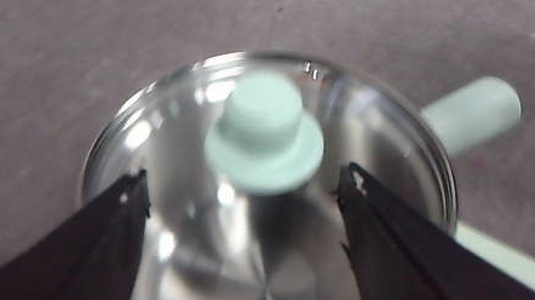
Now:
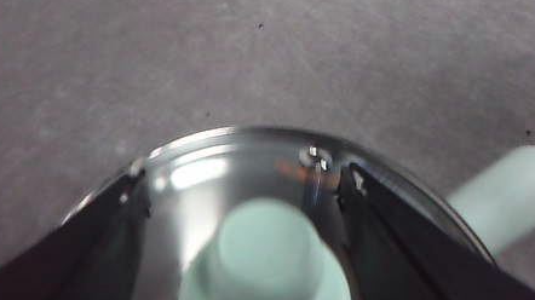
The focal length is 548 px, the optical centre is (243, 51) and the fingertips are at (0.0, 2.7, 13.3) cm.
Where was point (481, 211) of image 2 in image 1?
[443, 121]
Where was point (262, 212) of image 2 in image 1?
[263, 78]
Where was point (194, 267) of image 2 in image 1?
[215, 123]
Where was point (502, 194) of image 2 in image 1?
[462, 110]
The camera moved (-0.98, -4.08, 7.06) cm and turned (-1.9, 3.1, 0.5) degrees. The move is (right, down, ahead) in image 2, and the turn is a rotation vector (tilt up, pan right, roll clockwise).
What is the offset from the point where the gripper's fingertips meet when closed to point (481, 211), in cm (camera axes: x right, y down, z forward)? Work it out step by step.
Match in image 1: (443, 121)
Lens distortion: small
With the camera's turn undone = (443, 121) rotated by (1.9, -3.1, -0.5) degrees = (410, 100)
Parallax in y = 100 - 211 = -111 px
Pixels from centre = 100 - 51 = 49 px
Depth = (focal length * move down - pixels from centre * move ahead) / parallax = (548 * (-4.08) - 49 * 7.06) / (-111) = (-2235.84 - 345.94) / (-111) = -2581.78 / (-111) = 23.3 cm
Right of the camera ≈ 10.0 cm
Down from the camera ≈ 6.7 cm
From the fingertips = (right, down, depth) - fingertips = (10.0, 6.7, 23.3) - (0.0, 2.7, 13.3) = (10.0, 4.0, 10.0) cm
Would the fingertips close on that exact spot? no
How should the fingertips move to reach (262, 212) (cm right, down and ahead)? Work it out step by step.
Match in image 1: (263, 78)
Lens distortion: small
With the camera's turn undone = (263, 78) rotated by (1.9, -3.1, -0.5) degrees = (233, 60)
Parallax in y = 60 - 212 = -152 px
Pixels from centre = 60 - 51 = 9 px
Depth = (focal length * move down - pixels from centre * move ahead) / parallax = (548 * (-4.08) - 9 * 7.06) / (-152) = (-2235.84 - 63.54) / (-152) = -2299.38 / (-152) = 15.1 cm
Right of the camera = (x - centre x) * depth / focal length = (262 - 243) * 15.1 / 548 = 0.5 cm
Down from the camera = (y - centre y) * depth / focal length = (212 - 51) * 15.1 / 548 = 4.4 cm
From the fingertips = (right, down, depth) - fingertips = (0.5, 4.4, 15.1) - (0.0, 2.7, 13.3) = (0.5, 1.7, 1.8) cm
Would the fingertips close on that exact spot? no
